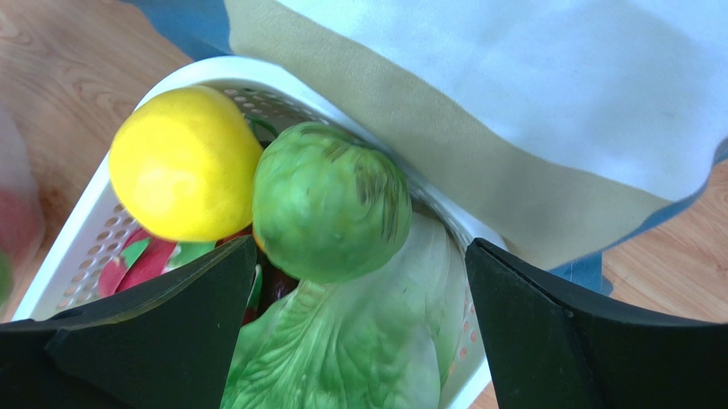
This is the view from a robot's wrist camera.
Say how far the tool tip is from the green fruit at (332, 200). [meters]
The green fruit at (332, 200) is located 0.025 m from the end effector's fingertips.
